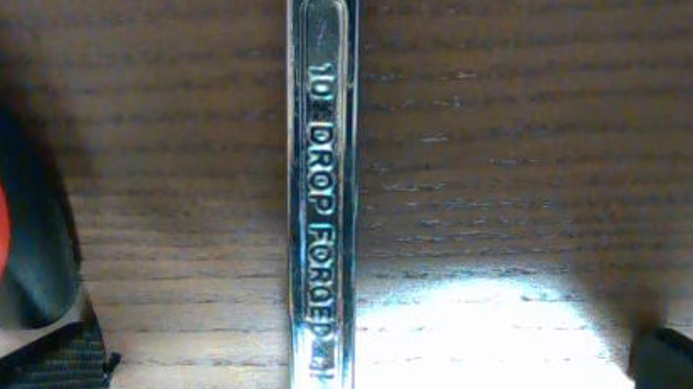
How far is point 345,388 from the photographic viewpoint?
0.093 metres

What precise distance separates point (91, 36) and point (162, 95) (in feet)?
0.040

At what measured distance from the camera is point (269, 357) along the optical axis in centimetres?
9.9

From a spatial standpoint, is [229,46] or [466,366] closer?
[229,46]

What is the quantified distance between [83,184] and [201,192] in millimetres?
18

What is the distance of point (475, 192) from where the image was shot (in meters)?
0.084

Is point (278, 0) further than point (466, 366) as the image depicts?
No

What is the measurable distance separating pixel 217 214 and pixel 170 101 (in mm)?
19

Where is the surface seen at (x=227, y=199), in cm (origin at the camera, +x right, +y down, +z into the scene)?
(-1.8, 0.1, 8.6)

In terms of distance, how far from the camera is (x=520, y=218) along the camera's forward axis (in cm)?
8.5

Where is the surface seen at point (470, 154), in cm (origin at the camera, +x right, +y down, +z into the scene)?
(1.9, -0.6, 8.1)

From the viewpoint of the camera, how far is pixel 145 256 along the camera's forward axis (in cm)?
9.1

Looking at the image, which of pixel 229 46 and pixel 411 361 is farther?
pixel 411 361

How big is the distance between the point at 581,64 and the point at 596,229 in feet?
0.088

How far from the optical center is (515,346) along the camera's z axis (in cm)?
9.5

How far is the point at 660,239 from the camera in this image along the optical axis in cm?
8.5

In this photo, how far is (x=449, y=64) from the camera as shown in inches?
3.00

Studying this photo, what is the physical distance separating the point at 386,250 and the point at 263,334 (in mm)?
27

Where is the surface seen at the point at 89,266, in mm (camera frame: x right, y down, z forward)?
(-42, 12, 93)

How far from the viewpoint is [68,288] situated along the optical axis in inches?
3.47

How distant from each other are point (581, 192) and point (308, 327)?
0.047 m
